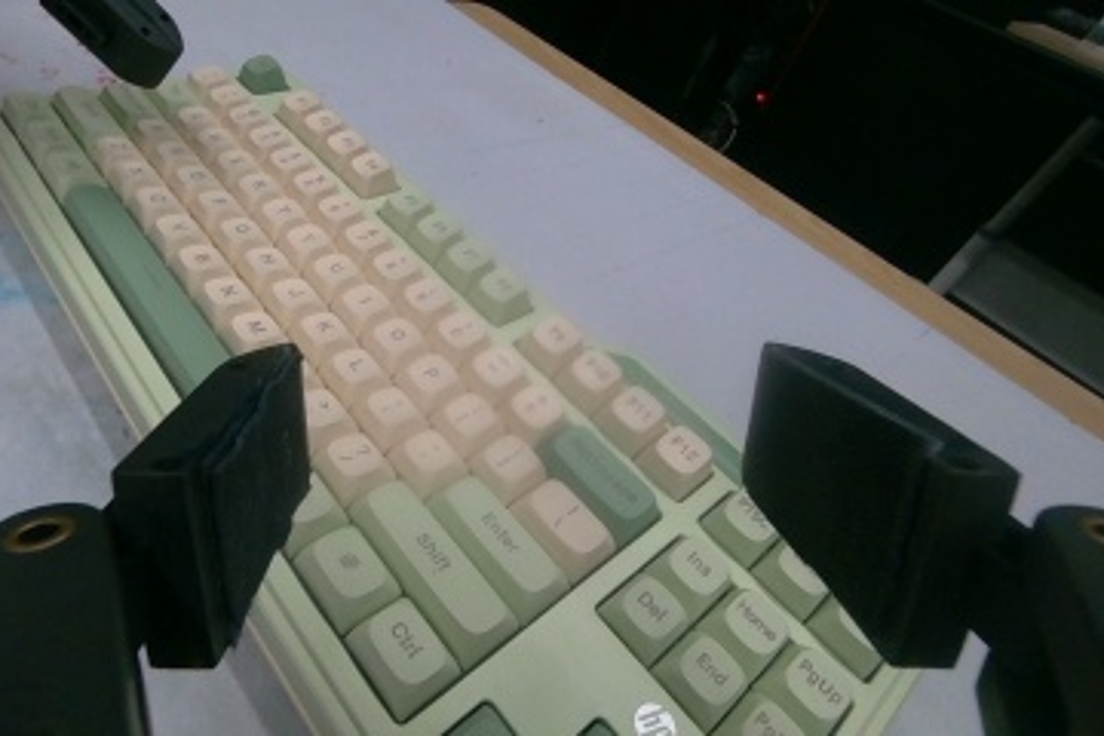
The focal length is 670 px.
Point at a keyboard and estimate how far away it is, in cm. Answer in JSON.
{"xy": [535, 581], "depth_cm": 16.7}
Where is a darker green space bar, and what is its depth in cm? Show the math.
Position in the image: (185, 345)
Opposite edges: (122, 297), (164, 266)
Apparent size = sqrt((164 - 122)**2 + (297 - 266)**2) = 52 px
Actual size ~ 1.6 cm
Depth = focal length * actual size / apparent size = 670 * 1.6 / 52 = 20.6 cm
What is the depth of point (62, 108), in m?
0.27
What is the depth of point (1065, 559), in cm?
5.9
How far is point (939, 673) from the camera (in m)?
0.22
